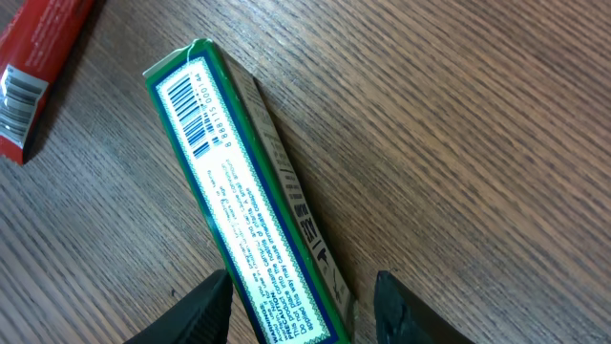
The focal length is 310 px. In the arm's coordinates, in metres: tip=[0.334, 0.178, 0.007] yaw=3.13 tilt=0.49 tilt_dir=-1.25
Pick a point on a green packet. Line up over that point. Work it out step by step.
Green packet: pixel (298, 299)
Going straight down, the gripper lands at: (301, 284)
Gap right in the picture: about 0.001 m
Gap up in the picture: about 0.000 m
Picture right, in the arm's axes = (cos(yaw), sin(yaw)) = (cos(3.13), sin(3.13)) = (-1.000, 0.012)
Picture up, in the arm's axes = (-sin(yaw), cos(yaw)) = (-0.012, -1.000)
Move = gap right * picture right + gap up * picture up = 0.001 * (-1.000, 0.012) + 0.000 * (-0.012, -1.000) = (-0.001, 0.000) m
Target = tip + move = (0.334, 0.178) + (-0.001, 0.000) = (0.333, 0.178) m
Distance to move = sqrt((-0.001)^2 + 0.000^2) = 0.001 m
Lined up before the move (within 0.02 m)? 0.001 < 0.02, so yes
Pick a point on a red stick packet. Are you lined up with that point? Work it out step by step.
Red stick packet: pixel (43, 29)
Going straight down, the gripper lands at: (301, 284)
Gap right in the picture: about -0.115 m
Gap up in the picture: about 0.096 m
Picture right, in the arm's axes = (cos(yaw), sin(yaw)) = (cos(3.13), sin(3.13)) = (-1.000, 0.012)
Picture up, in the arm's axes = (-sin(yaw), cos(yaw)) = (-0.012, -1.000)
Move = gap right * picture right + gap up * picture up = -0.115 * (-1.000, 0.012) + 0.096 * (-0.012, -1.000) = (0.114, -0.097) m
Target = tip + move = (0.334, 0.178) + (0.114, -0.097) = (0.448, 0.081) m
Distance to move = sqrt(0.114^2 + (-0.097)^2) = 0.150 m
Lined up (within 0.02 m)? 0.150 >= 0.02, so no
